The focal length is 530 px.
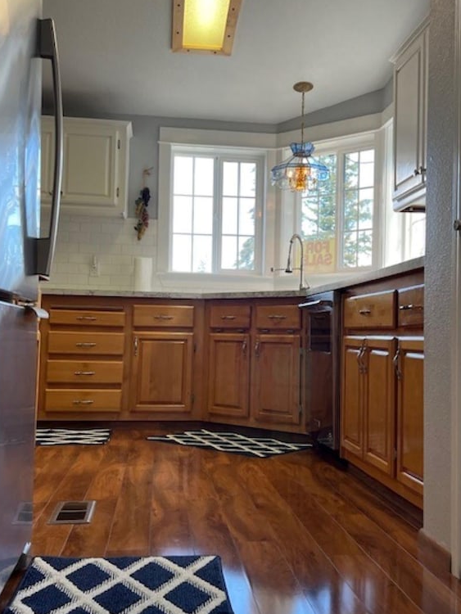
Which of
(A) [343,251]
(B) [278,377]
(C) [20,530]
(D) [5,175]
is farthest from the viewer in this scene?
(A) [343,251]

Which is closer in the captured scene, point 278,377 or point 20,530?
point 20,530

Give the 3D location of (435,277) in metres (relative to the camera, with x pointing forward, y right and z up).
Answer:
(1.61, 0.62, 0.09)

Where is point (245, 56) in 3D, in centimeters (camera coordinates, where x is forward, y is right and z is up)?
(361, 10, 168)

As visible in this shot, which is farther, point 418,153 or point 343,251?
point 343,251

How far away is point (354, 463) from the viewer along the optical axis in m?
2.37

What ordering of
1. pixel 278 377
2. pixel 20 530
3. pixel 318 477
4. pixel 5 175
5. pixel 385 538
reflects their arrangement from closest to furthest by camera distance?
1. pixel 5 175
2. pixel 20 530
3. pixel 385 538
4. pixel 318 477
5. pixel 278 377

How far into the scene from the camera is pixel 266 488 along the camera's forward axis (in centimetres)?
221

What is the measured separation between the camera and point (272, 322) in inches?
132

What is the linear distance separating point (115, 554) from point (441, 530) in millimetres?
920

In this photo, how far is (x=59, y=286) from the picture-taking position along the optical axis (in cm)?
430

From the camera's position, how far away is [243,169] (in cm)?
466

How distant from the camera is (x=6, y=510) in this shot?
3.73 ft

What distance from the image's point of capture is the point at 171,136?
4.53 meters

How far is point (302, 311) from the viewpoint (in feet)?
10.6

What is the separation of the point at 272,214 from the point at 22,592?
12.1 ft

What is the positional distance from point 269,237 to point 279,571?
3.39 meters

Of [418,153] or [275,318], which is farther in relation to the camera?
[275,318]

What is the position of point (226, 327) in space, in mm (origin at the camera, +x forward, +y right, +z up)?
(3586, -27, -135)

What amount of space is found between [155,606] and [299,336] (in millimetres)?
2181

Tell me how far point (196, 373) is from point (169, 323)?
15.4 inches

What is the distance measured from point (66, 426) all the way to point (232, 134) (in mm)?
2710

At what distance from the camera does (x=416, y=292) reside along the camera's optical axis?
1865 millimetres
